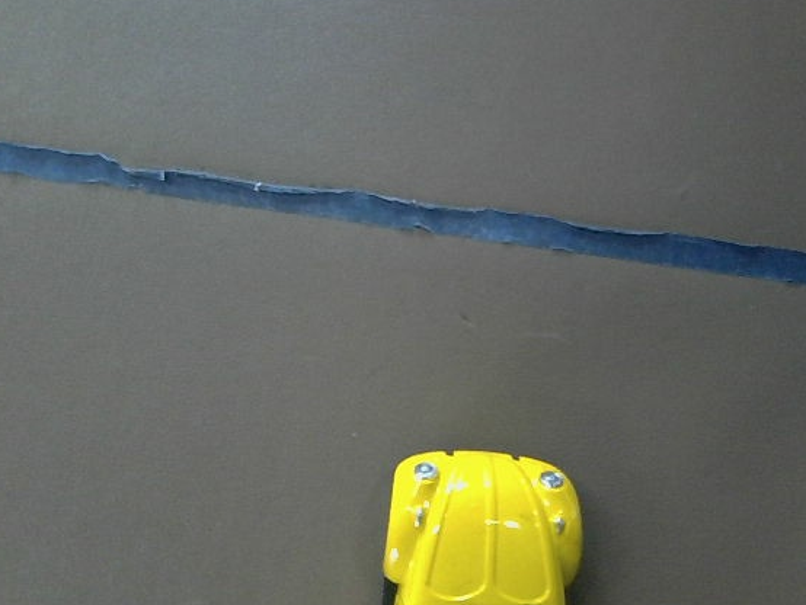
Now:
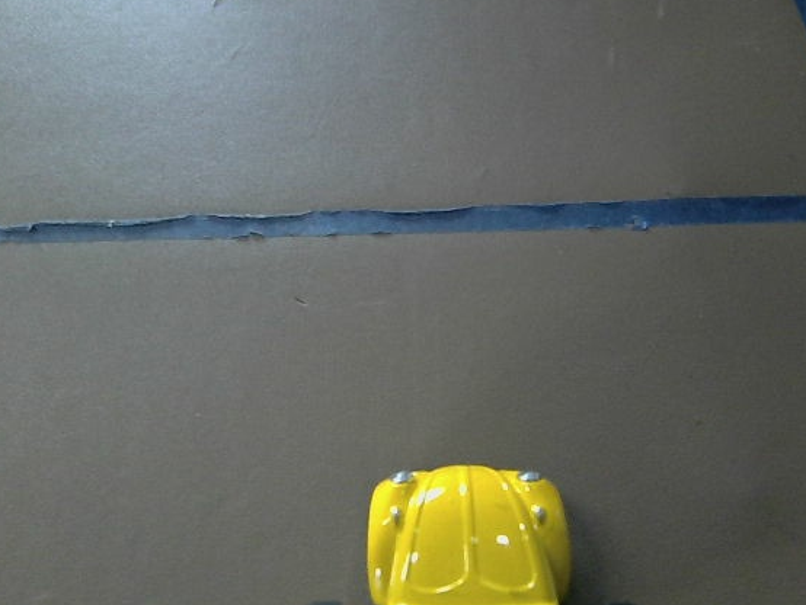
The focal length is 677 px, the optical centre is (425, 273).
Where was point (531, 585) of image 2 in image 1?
moved
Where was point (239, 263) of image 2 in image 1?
[401, 262]
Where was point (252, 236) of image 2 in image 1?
[417, 230]
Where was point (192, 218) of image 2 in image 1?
[351, 196]
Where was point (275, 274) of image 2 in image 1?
[441, 282]
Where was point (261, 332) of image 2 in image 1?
[423, 350]
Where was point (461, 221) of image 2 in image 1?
[651, 250]
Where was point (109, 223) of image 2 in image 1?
[256, 185]
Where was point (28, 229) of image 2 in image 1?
[160, 177]
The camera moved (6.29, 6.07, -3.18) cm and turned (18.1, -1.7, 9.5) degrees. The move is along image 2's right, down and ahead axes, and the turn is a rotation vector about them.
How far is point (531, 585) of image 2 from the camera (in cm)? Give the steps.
Match in image 1: it moved, so can't triangulate
Estimated depth ≈ 14.3 cm
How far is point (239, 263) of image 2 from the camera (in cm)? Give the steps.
Match in image 1: (401, 262)
Lens distortion: small
With the camera's turn undone = (401, 262) rotated by (-18.1, 1.7, -9.5) degrees = (437, 484)
Shift in y = 484 - 263 = 221 px
Pixels from centre = 484 - 273 = 211 px
Depth = (focal length · move down - pixels from centre · move ahead) / shift = (677 · 6.07 - 211 · (-3.18)) / 221 = (4109.39 - (-670.98)) / 221 = 4780.37 / 221 = 21.6 cm
